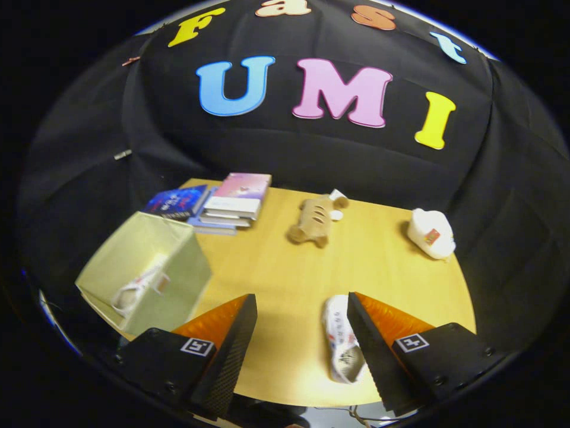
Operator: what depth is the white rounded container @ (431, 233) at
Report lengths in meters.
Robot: The white rounded container @ (431, 233) appears at a camera distance of 0.433 meters.
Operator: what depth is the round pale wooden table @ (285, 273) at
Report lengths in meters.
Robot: The round pale wooden table @ (285, 273) appears at a camera distance of 0.451 meters.
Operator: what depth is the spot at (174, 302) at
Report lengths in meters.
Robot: The spot at (174, 302) appears at a camera distance of 0.307 meters.
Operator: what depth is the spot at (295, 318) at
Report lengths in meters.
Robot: The spot at (295, 318) appears at a camera distance of 0.349 meters.
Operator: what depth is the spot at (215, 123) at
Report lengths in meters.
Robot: The spot at (215, 123) appears at a camera distance of 0.715 meters.
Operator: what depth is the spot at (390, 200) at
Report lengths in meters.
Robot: The spot at (390, 200) appears at a camera distance of 0.816 meters.
